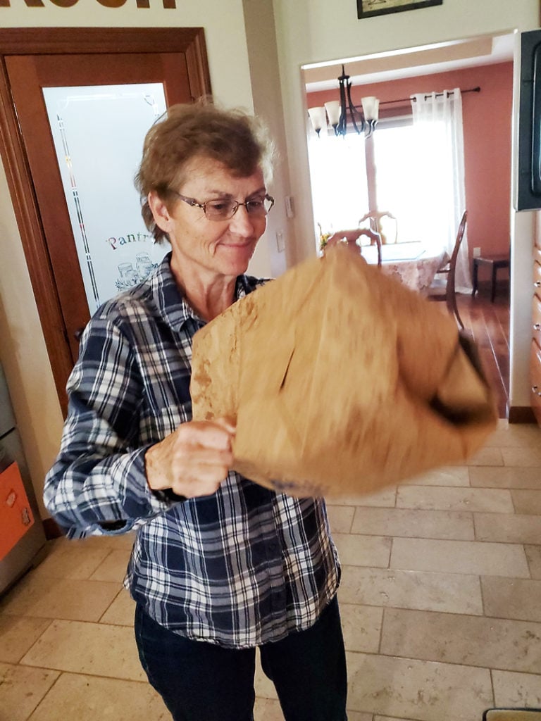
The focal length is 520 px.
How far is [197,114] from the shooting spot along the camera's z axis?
78cm

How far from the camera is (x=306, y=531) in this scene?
849 mm

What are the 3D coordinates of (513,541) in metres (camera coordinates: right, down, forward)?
(0.93, 0.70, 2.01)

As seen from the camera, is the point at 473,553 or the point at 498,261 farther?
the point at 498,261

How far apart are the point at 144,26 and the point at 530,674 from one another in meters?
2.57

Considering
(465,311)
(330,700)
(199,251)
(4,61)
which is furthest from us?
(465,311)

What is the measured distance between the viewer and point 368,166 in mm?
6312

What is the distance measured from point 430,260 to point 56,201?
2.79 metres

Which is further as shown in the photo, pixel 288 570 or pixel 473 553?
pixel 473 553

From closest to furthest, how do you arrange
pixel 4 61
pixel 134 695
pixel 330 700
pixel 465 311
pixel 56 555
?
pixel 330 700 → pixel 134 695 → pixel 4 61 → pixel 56 555 → pixel 465 311

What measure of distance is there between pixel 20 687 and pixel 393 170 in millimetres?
6112

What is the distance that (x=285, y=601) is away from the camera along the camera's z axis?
2.77 feet

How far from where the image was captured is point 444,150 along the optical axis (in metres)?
5.99

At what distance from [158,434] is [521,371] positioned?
2.62 meters

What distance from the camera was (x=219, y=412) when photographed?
1.66 feet

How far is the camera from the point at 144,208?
88cm

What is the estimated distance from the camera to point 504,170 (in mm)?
5887

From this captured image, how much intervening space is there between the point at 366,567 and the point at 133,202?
5.63ft

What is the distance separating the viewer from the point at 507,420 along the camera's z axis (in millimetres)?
2951

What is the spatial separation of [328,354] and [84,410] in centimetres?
41

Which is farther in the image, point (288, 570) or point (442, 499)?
point (442, 499)

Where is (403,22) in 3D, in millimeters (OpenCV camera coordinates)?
(621, -1583, 2449)

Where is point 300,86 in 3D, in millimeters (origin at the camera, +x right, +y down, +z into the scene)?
(150, -1368, 2617)
